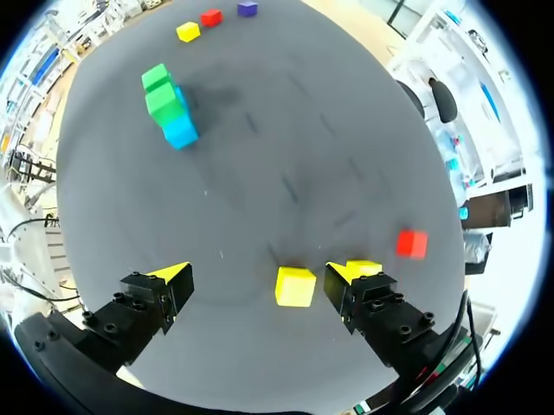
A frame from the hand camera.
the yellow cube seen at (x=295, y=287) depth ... 0.146m.
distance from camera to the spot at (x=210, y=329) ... 0.167m.
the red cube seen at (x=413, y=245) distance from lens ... 0.160m.
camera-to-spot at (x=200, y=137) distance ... 0.191m.
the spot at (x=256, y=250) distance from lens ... 0.180m.
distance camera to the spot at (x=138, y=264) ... 0.172m.
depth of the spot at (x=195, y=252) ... 0.177m.
